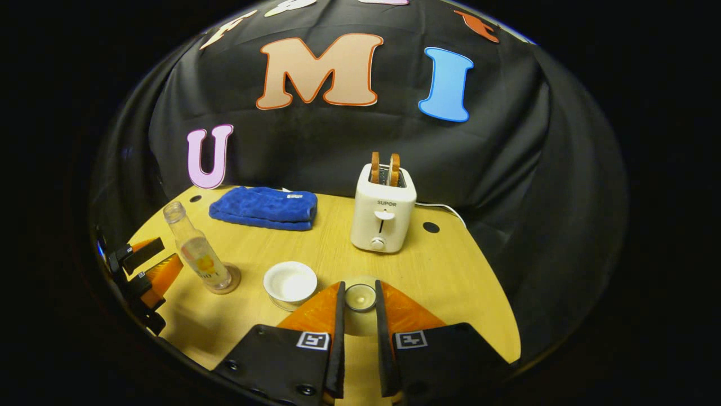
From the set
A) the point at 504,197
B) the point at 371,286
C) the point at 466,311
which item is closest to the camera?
the point at 371,286

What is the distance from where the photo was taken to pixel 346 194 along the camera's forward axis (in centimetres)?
63.0

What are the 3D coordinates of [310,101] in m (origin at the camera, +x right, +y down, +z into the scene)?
(-0.153, -0.361, 0.440)

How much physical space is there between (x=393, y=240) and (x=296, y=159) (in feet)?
1.43

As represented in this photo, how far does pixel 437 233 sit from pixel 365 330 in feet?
1.47

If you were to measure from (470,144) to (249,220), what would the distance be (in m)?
0.71

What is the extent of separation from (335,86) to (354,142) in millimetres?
214

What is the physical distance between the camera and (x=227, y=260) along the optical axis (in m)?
0.32

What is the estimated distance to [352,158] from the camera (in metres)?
0.56

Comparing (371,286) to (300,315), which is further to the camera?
(371,286)

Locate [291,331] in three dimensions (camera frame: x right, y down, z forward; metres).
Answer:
(-0.035, 0.069, 0.065)

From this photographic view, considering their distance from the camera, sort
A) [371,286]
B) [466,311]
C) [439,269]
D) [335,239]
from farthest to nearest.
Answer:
1. [335,239]
2. [439,269]
3. [466,311]
4. [371,286]

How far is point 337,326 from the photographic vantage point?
0.08 m

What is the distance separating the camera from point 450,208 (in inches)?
22.94

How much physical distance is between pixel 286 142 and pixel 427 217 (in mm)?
549

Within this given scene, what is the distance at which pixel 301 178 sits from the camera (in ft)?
2.00

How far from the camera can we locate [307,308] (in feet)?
0.32

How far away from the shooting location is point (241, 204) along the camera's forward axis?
1.544ft

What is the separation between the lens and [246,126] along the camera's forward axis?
0.48 m

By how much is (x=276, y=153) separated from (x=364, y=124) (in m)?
0.32

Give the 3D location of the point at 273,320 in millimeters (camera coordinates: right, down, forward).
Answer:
(-152, 220, 226)

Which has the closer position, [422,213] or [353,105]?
[353,105]
